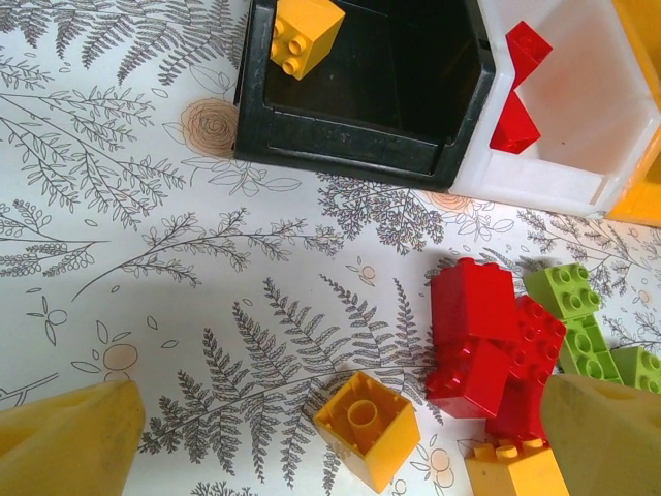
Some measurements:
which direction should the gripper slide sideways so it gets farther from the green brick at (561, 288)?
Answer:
left
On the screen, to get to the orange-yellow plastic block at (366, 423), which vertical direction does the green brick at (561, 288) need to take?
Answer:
down
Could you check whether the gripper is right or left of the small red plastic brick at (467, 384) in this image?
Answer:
left
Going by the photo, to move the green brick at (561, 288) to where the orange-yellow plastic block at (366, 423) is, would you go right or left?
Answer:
left
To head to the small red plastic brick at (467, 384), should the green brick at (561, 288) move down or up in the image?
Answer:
down
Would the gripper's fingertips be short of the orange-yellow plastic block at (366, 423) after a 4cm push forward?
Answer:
yes
